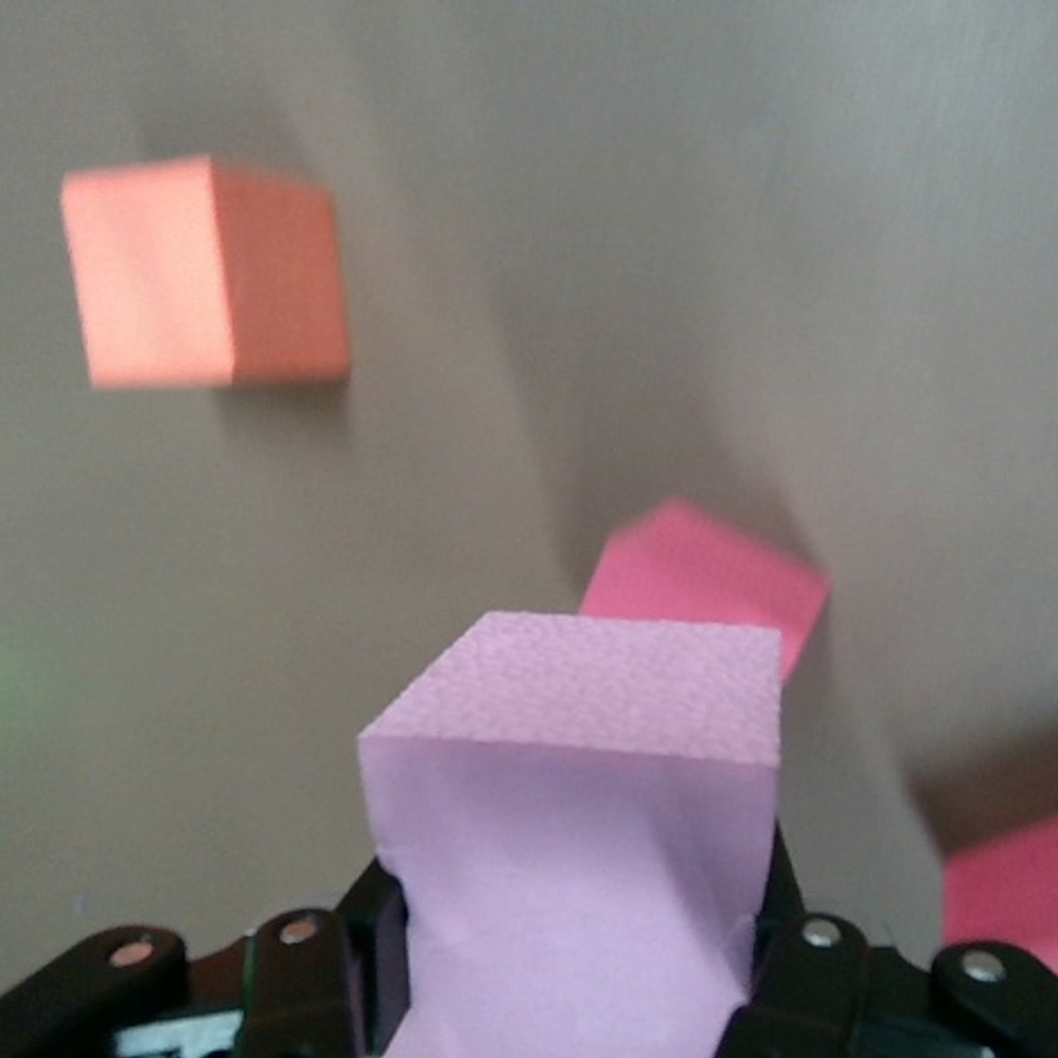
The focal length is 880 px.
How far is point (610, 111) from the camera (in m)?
0.272
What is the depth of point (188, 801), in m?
0.403
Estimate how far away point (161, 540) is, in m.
0.371
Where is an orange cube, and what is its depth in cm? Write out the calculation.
Pixel: (213, 271)
Edges: (193, 159), (217, 384)
Size in pixels = √((217 − 193)² + (384 − 159)²) = 226 px
Actual size ≈ 6.6 cm
Depth = focal length × actual size ÷ size in pixels = 880 × 6.6 ÷ 226 = 25.7 cm
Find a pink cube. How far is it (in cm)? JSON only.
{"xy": [585, 838], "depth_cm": 12.0}
